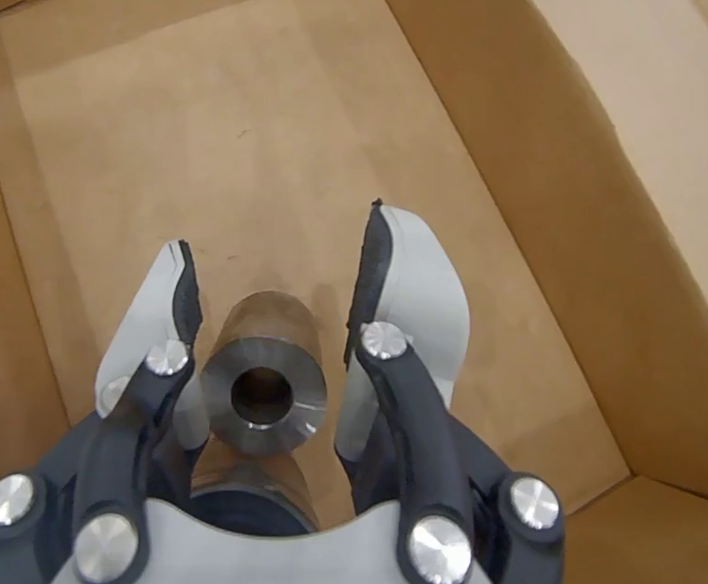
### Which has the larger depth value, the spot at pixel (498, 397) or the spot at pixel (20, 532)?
the spot at pixel (498, 397)

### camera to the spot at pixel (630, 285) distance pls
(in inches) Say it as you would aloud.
six inches

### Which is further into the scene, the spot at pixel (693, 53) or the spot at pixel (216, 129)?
the spot at pixel (693, 53)

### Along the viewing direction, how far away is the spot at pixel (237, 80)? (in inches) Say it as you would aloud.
eight inches

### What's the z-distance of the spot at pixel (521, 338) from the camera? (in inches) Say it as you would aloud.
eight inches

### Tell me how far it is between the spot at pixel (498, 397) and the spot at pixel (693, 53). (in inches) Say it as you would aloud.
eight inches

